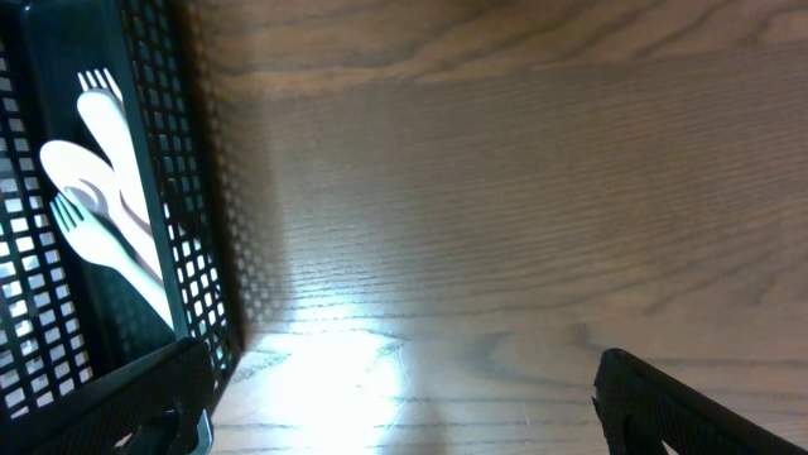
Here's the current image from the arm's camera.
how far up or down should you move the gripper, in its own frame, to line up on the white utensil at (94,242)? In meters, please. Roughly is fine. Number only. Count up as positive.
-0.05
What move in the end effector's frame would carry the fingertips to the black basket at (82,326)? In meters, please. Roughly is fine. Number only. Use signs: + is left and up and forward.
[0.22, -0.11, 0.16]
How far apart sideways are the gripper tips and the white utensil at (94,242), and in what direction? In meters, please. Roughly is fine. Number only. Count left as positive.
0.20
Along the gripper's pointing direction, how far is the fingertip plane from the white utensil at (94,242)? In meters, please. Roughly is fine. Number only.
0.16
